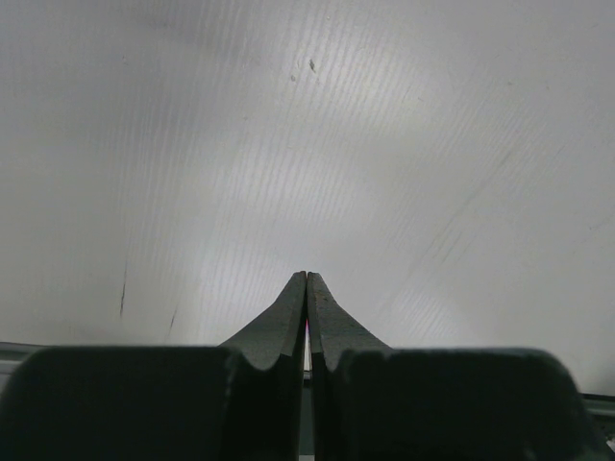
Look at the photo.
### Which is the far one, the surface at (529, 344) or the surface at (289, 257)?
surface at (529, 344)

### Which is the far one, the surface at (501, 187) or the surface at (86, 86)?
surface at (501, 187)

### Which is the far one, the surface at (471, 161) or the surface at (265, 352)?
surface at (471, 161)

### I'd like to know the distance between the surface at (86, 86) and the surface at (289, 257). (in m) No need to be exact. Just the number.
0.17

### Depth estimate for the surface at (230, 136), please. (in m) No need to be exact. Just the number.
0.23

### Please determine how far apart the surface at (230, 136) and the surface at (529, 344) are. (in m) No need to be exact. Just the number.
0.40

